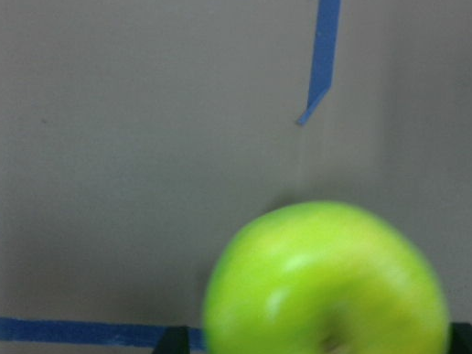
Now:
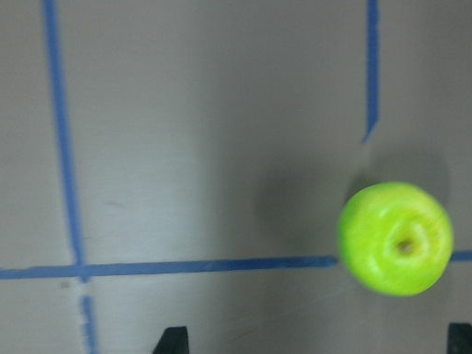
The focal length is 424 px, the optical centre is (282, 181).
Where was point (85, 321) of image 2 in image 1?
out of view
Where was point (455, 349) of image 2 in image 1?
on the gripper
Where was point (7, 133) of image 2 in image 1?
out of view
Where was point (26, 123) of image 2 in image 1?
out of view
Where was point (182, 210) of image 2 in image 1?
out of view
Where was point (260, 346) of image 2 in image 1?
out of view
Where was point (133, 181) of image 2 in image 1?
out of view
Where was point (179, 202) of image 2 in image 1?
out of view
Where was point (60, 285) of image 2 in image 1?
out of view
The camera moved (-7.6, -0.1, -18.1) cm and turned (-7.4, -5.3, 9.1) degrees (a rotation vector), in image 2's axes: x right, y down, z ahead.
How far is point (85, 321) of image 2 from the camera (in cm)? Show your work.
Match in image 1: out of view, so can't triangulate
Depth by eye: about 38.3 cm
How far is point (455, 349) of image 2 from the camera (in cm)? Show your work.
Match in image 1: it moves with the camera, so can't triangulate
Depth by eye: about 13.8 cm
